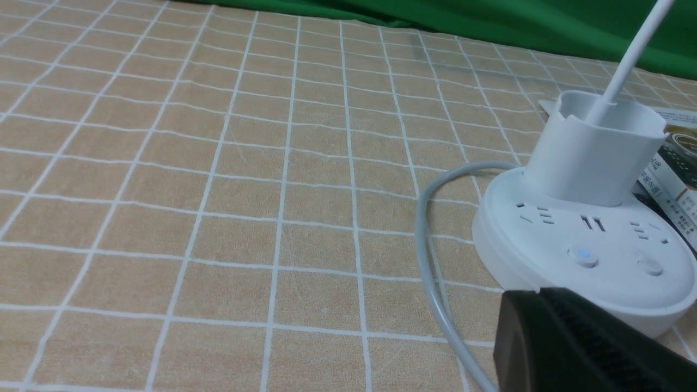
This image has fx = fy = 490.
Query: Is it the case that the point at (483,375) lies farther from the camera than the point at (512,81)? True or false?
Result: false
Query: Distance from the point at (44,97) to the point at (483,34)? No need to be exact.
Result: 497 millimeters
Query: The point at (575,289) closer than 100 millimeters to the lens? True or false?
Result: false
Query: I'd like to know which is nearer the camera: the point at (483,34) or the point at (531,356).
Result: the point at (531,356)
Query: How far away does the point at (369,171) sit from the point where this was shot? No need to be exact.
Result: 381 millimeters
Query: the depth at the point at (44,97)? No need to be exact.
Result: 393 millimeters
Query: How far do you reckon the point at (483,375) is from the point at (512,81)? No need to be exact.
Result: 395 millimeters
